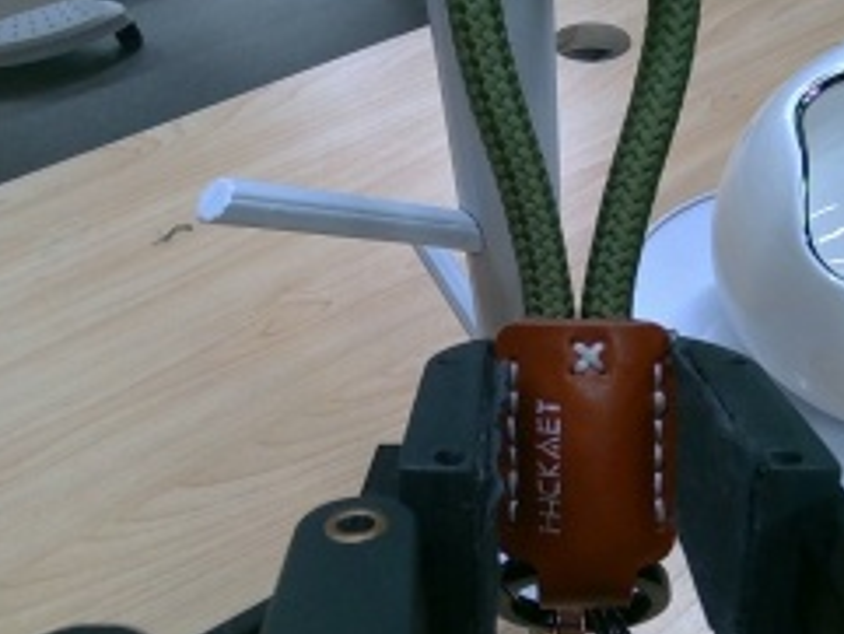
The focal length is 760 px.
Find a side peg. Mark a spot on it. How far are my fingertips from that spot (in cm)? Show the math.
Where the fingertips would meet: at (572, 411), depth ≈ 11.4 cm
Side peg: at (334, 215), depth ≈ 12.5 cm
Ahead = object depth − fingertip depth = 12.5 − 11.4 = 1.1 cm
Right of the fingertips ≈ -3.8 cm
Down from the fingertips ≈ -3.1 cm
Total distance = √(ahead² + right² + down²) = √(1.1² + (-3.8)² + (-3.1)²) = 5.0 cm
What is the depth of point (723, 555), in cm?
8.4
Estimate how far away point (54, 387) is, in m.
0.303
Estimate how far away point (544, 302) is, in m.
0.103
